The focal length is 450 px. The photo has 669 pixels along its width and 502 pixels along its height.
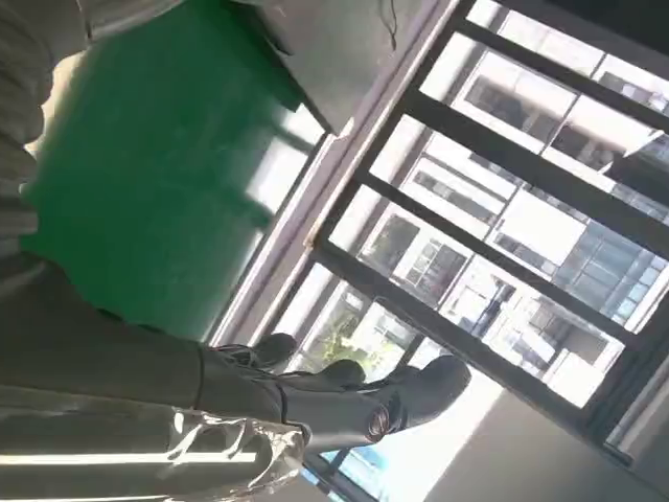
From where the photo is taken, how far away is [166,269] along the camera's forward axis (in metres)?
0.681

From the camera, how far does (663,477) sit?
7.494 ft

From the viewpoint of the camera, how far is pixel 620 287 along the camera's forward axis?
257.5 cm

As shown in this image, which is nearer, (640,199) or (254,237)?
(254,237)

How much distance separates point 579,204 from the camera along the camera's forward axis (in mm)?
2692

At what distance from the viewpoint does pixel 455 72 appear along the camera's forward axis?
9.786 ft

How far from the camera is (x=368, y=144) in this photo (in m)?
3.040

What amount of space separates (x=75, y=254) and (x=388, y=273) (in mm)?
2596

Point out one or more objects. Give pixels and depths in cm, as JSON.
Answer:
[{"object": "green conveyor belt", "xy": [165, 177], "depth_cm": 57.0}]

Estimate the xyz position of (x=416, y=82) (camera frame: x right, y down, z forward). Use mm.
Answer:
(557, -1143, 3045)

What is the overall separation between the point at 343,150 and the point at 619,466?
235.3 cm

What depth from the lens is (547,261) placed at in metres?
2.725

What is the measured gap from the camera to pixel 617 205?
2.626 m

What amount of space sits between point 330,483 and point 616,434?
1704 mm

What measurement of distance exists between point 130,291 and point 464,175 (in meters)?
2.618

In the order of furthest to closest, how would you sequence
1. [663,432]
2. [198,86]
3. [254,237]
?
[663,432]
[254,237]
[198,86]

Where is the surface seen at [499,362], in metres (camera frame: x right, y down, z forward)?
(1.008, 0.681, 2.726)

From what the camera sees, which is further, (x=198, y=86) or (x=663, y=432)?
(x=663, y=432)
